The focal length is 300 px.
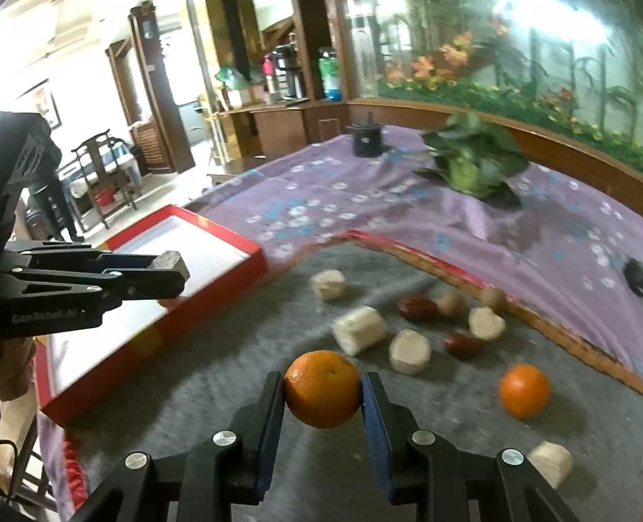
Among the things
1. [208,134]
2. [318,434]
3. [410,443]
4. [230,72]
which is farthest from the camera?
[208,134]

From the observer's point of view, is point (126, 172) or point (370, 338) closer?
point (370, 338)

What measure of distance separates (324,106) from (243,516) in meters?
1.625

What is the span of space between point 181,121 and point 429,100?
3149mm

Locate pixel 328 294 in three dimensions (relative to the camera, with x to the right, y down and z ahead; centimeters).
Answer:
(0.6, 2.8, 24.5)

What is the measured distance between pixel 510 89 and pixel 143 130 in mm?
4217

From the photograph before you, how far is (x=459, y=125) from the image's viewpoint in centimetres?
34.9

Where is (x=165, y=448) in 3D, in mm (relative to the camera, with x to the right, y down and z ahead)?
(-107, 123, 153)

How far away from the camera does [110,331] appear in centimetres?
24.4

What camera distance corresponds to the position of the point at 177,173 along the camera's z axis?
344.2cm

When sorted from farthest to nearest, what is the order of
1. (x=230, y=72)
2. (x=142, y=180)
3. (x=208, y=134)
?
1. (x=142, y=180)
2. (x=208, y=134)
3. (x=230, y=72)

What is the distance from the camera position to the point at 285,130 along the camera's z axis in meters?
1.585

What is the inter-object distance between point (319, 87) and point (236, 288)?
1585 mm

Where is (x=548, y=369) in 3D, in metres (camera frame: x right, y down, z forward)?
(0.169, 0.072, 0.163)

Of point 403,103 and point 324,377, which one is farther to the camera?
point 403,103

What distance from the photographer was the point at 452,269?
0.253 metres

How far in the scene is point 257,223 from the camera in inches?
15.27

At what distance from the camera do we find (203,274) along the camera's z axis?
30.1 cm

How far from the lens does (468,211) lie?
339mm

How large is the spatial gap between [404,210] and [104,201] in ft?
12.585

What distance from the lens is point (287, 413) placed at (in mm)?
171

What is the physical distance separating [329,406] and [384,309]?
0.441 ft
